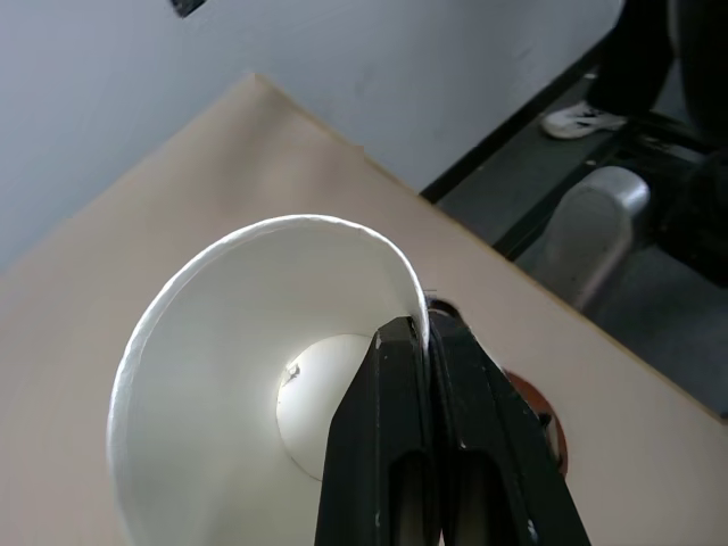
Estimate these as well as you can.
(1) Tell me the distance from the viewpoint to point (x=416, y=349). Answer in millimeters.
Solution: 78 millimeters
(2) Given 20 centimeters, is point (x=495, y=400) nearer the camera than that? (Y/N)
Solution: Y
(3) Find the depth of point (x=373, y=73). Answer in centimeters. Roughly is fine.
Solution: 85 centimeters
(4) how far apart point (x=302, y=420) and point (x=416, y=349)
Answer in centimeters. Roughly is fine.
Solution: 8 centimeters
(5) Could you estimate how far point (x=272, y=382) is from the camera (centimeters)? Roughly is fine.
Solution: 14 centimeters
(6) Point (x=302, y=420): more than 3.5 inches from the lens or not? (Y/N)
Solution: Y
